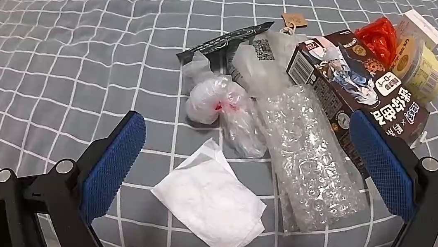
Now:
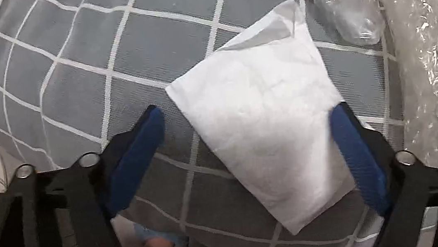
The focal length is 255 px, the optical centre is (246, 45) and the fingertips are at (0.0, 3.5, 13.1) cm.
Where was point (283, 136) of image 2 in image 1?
[212, 209]
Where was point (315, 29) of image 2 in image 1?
[227, 152]
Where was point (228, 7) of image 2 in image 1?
[178, 144]
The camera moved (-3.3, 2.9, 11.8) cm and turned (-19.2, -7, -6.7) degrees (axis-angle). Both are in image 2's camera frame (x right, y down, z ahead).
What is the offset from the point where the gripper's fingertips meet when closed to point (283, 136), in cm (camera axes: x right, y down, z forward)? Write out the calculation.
In image 1: (212, 209)
Lens distortion: too large to triangulate
Depth by eye ≈ 11.2 cm
Right of the camera ≈ 1.7 cm
Down from the camera ≈ 4.2 cm
Offset = (right, down, depth) - fingertips = (1.7, 4.2, 11.2) - (0.0, 3.5, 13.1) = (1.7, 0.7, -1.9) cm
Between the fingers? yes
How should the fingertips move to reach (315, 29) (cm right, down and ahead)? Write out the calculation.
In image 1: (227, 152)
Lens distortion: too large to triangulate
Depth by eye ≈ 13.7 cm
Right of the camera = (x - centre x) × depth / focal length = (315 - 246) × 13.7 / 255 = 3.7 cm
Down from the camera = (y - centre y) × depth / focal length = (29 - 45) × 13.7 / 255 = -0.9 cm
Offset = (right, down, depth) - fingertips = (3.7, -0.9, 13.7) - (0.0, 3.5, 13.1) = (3.7, -4.4, 0.6) cm
Between the fingers? no
